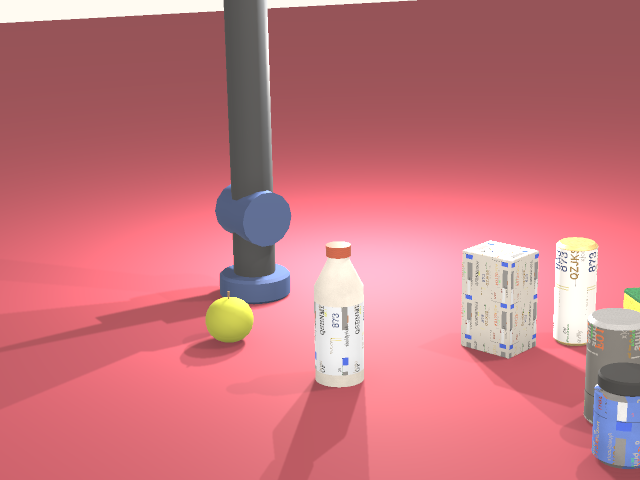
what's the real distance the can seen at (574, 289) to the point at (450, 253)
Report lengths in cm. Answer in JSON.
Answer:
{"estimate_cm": 46}
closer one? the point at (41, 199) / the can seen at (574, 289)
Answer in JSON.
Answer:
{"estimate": "can seen at (574, 289)"}
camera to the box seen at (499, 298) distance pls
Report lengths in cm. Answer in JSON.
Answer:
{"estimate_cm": 162}
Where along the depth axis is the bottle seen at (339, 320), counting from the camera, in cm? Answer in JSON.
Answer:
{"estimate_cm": 153}
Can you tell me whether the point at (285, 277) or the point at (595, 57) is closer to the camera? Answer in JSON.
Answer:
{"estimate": "point at (285, 277)"}
